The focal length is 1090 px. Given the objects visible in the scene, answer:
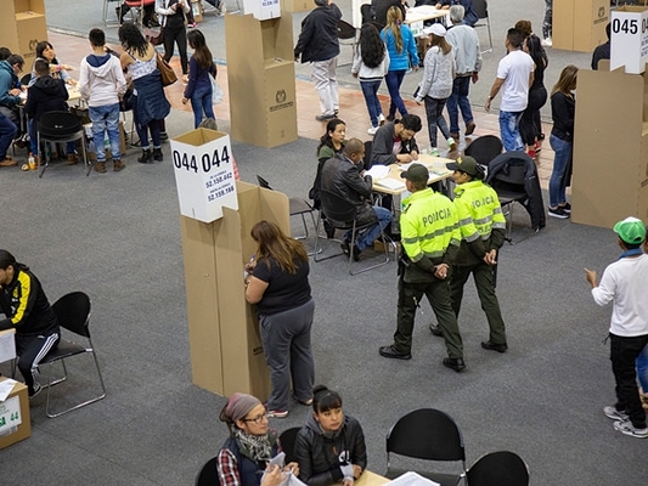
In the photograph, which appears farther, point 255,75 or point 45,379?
point 255,75

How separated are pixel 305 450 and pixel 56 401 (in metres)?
2.81

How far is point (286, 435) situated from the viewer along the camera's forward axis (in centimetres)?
560

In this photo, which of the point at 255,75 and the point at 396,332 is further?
the point at 255,75

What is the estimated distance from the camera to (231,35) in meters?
12.7

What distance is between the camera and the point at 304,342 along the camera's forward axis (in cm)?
713

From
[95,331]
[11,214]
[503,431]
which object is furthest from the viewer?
[11,214]

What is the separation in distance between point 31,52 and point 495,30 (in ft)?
24.8

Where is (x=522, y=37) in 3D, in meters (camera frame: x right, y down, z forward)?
(2.09, -2.17, 11.47)

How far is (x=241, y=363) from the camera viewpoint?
7.26m

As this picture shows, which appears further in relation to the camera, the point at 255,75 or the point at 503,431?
the point at 255,75

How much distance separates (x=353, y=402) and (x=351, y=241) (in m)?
2.29

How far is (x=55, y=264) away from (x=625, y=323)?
213 inches

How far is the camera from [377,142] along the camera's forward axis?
9902 millimetres

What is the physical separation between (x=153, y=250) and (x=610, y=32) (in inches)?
183

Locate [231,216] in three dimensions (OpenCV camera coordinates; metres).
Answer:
(-0.59, -0.17, 6.96)

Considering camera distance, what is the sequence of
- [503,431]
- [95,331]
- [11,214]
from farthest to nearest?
[11,214] > [95,331] > [503,431]

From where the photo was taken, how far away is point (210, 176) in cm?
688

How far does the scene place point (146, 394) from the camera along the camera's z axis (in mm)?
7584

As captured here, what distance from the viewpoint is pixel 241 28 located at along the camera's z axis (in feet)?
41.3

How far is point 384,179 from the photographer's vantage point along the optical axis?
9495 millimetres

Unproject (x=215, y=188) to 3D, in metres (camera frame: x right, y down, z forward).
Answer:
(-0.69, -0.34, 6.93)

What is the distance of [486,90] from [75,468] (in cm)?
943
